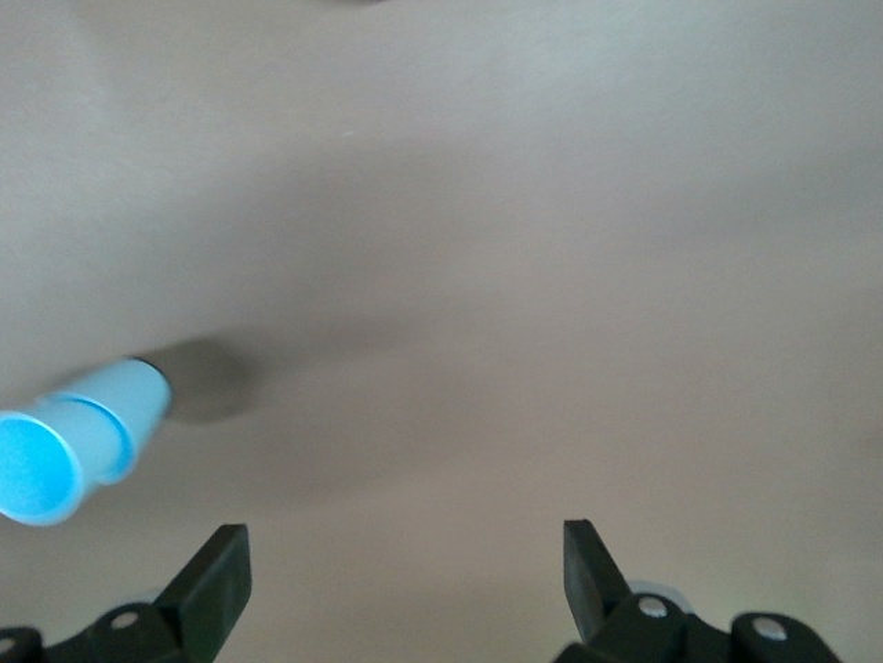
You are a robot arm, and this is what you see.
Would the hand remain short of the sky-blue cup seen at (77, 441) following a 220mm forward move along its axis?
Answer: No
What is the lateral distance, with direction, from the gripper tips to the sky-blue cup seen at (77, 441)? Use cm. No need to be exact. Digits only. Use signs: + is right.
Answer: -21
